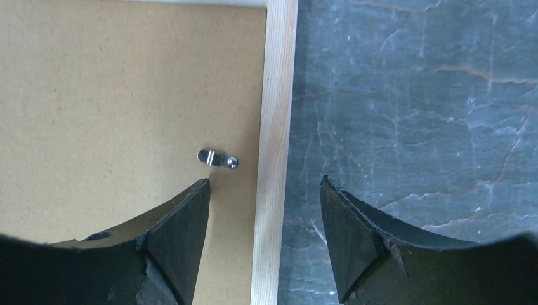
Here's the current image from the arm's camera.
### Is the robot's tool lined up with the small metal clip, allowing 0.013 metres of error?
No

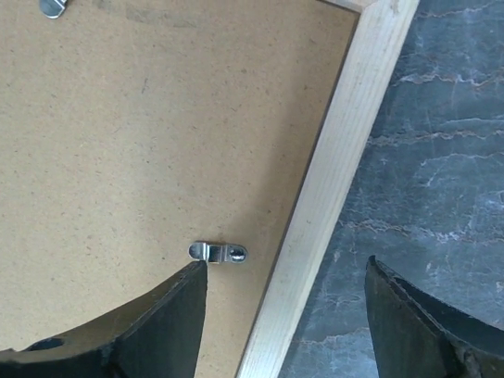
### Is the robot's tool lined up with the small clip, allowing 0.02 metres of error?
No

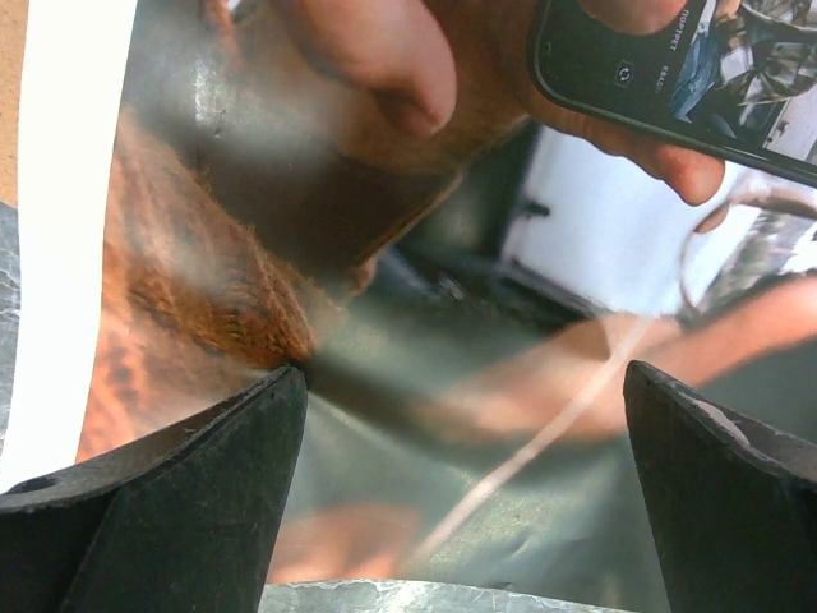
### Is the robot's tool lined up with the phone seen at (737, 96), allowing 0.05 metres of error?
No

